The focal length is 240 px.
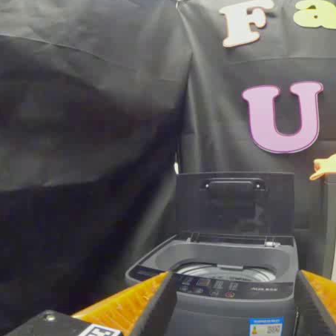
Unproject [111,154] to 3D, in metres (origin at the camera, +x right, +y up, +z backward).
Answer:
(-0.153, 0.041, -0.643)

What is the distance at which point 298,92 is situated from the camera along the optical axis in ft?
2.49

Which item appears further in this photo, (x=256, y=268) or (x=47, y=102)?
(x=256, y=268)

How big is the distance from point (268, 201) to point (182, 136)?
0.44 metres

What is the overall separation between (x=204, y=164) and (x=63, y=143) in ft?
1.79

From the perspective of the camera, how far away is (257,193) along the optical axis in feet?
2.06

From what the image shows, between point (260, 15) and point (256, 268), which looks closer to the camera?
point (256, 268)

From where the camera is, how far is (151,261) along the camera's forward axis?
0.56m

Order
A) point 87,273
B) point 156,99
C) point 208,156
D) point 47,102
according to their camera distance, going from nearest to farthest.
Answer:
point 47,102
point 87,273
point 156,99
point 208,156

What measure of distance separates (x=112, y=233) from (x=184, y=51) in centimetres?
81.9

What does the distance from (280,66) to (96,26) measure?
684 millimetres

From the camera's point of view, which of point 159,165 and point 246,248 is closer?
point 246,248

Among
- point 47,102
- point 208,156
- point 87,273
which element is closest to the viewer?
point 47,102

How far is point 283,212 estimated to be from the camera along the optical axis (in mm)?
596

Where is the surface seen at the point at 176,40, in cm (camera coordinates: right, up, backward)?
(-0.5, 60.5, -89.1)

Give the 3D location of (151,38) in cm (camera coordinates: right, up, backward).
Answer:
(-9.8, 52.1, -76.1)

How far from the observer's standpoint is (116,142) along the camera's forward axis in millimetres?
656

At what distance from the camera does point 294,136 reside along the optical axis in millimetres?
787

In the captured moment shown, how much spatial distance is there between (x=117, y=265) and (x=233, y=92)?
82.2cm

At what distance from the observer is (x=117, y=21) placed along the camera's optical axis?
0.62m

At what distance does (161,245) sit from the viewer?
66.2cm

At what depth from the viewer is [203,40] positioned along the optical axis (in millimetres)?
940

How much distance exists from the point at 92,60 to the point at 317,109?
0.76 meters
